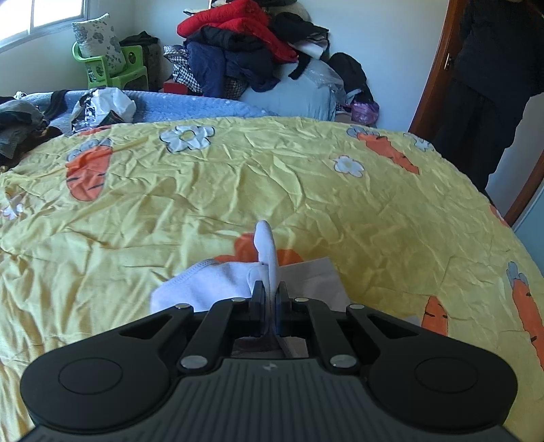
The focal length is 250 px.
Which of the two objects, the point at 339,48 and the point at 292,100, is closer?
the point at 292,100

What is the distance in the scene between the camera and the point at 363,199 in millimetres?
362

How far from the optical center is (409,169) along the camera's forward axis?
463 mm

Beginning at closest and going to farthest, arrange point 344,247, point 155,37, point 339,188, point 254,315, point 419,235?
point 254,315 → point 344,247 → point 419,235 → point 339,188 → point 155,37

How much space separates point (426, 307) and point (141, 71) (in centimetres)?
209.0

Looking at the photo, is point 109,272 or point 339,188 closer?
point 109,272

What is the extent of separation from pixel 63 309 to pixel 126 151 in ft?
0.94

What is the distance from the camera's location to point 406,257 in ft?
0.95

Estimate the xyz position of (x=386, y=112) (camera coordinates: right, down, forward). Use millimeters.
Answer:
(884, -865, 1646)

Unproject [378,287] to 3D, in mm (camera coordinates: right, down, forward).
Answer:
(118, 66, 254)

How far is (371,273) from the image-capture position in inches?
10.48

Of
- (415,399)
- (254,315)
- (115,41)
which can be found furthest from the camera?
(115,41)

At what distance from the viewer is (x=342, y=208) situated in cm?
33.7

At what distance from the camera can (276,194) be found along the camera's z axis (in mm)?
338

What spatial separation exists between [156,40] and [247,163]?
225.7cm

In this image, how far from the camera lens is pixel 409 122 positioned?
1.66 m

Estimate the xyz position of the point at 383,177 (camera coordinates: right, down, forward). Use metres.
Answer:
(0.204, -0.086, 0.420)

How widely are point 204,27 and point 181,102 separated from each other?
90.9 centimetres

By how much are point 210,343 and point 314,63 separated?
159.2 cm

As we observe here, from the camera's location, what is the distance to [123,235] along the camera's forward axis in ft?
0.82

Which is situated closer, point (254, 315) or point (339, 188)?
point (254, 315)

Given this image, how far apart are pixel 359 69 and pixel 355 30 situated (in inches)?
12.32

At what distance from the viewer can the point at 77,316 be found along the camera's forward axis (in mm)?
176
